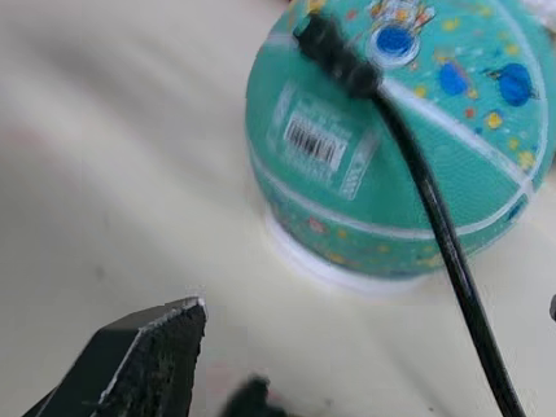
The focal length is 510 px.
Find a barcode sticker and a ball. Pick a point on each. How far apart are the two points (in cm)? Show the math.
Barcode sticker: at (306, 136), depth ≈ 22.8 cm
Ball: at (464, 57), depth ≈ 22.0 cm
Gap in the image plane ≈ 7.7 cm
Depth gap = 22.8 - 22.0 = 0.8 cm
Total distance = √(gap in the image plane² + depth gap²) = √(7.7² + 0.8²) = 7.7 cm
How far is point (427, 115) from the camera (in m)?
0.217
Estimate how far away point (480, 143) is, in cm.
22.7
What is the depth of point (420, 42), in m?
0.219
